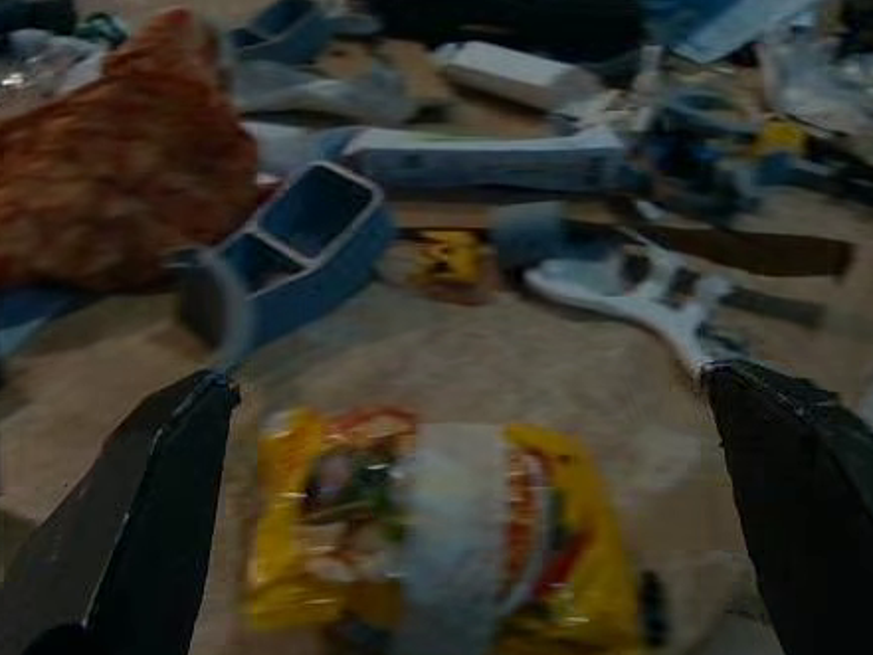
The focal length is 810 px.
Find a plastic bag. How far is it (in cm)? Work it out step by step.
Pixel: (466, 541)
Edges: (255, 544), (636, 590)
Apparent size = √((636 − 255)² + (590 − 544)²) = 384 px
Actual size ≈ 9.2 cm
Depth = focal length × actual size ÷ apparent size = 810 × 9.2 ÷ 384 = 19.4 cm
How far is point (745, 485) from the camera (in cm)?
9.7
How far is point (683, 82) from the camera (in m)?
0.49
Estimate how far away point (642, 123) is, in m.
0.42
